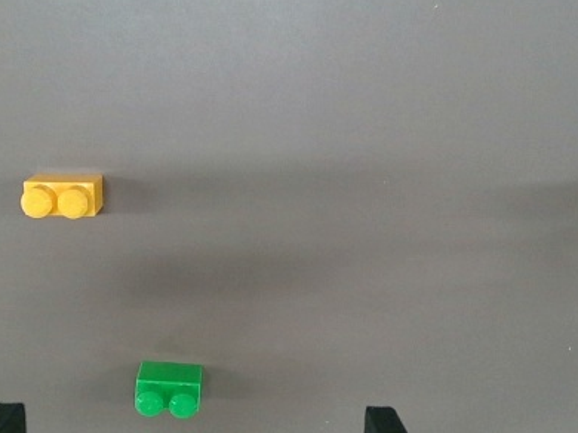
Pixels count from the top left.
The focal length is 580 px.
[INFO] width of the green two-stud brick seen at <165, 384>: 6.3 cm
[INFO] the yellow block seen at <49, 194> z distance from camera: 49.4 cm
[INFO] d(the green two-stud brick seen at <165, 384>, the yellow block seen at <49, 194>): 21.5 cm
